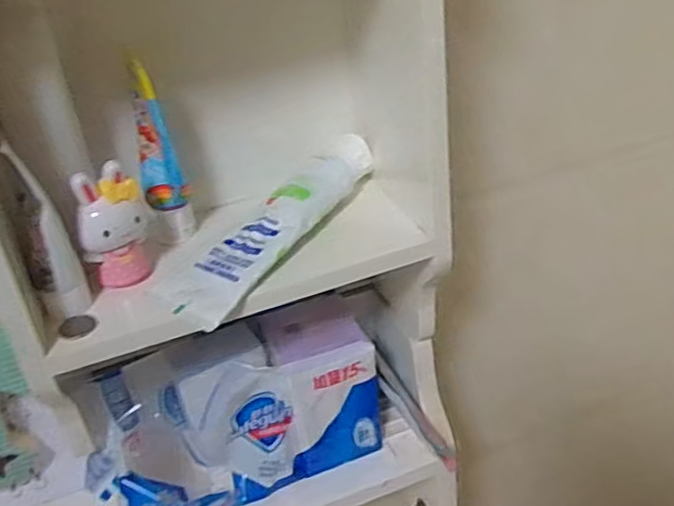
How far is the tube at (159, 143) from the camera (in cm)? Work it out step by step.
Endpoints: (129, 62), (189, 237)
Physical span ≈ 10.9 cm
Span in the image = √((189 - 129)² + (237 - 62)²) = 185 px
Focal length ≈ 670 px
Depth = focal length · physical span / span in the image = 670 · 10.9 / 185 = 39.5 cm
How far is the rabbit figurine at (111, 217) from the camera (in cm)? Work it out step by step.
Endpoints: (109, 160), (127, 287)
Physical span ≈ 7.0 cm
Span in the image = √((127 - 109)² + (287 - 160)²) = 128 px
Depth = focal length · physical span / span in the image = 670 · 7.0 / 128 = 36.6 cm
